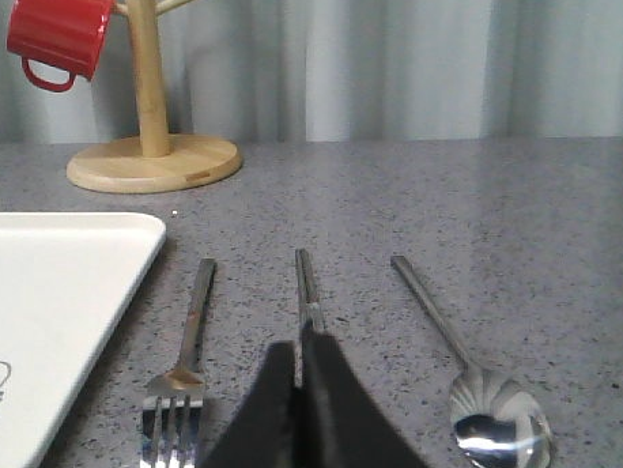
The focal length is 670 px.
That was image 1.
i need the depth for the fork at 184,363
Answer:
Around 30.3 centimeters.
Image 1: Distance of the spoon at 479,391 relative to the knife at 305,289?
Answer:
Around 12.2 centimeters.
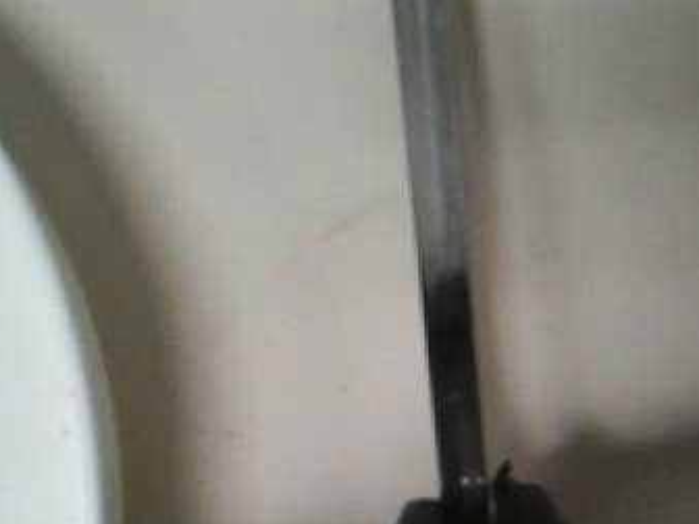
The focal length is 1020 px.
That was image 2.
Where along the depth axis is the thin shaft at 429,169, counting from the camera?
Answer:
Around 13.7 centimeters.
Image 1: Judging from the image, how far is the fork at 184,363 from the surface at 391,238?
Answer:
Around 18.5 centimeters.
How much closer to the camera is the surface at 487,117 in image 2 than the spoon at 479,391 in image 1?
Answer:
14.6 centimeters.
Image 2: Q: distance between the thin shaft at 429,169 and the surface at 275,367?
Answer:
Around 3.4 centimeters.
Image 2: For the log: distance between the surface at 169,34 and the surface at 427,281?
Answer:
Around 5.2 centimeters.
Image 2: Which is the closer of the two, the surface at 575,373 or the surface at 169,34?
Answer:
The surface at 575,373.
